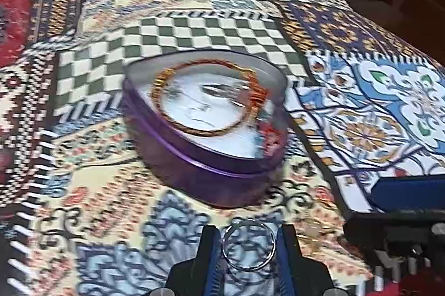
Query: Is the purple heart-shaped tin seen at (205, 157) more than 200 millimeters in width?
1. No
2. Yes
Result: 1
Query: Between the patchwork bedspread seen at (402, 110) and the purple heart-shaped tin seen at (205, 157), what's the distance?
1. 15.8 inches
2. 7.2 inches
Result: 2
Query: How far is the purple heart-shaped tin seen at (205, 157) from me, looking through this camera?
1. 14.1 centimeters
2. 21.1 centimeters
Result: 1
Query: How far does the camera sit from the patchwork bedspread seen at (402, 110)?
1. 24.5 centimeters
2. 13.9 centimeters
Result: 1
